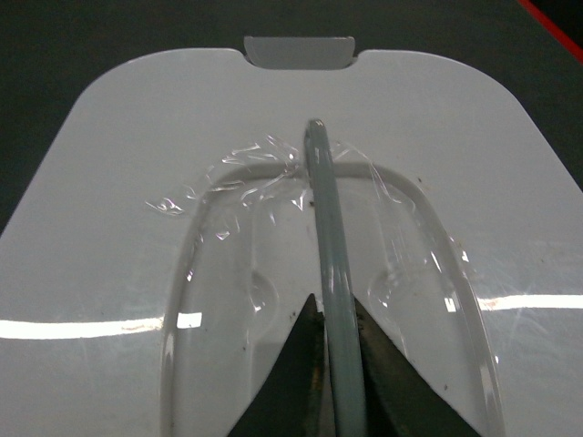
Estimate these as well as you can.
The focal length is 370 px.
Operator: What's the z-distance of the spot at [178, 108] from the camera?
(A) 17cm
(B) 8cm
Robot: (A)
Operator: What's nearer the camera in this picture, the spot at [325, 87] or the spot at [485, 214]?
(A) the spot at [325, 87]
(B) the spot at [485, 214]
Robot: (B)
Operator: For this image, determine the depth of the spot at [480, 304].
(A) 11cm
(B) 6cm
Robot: (A)
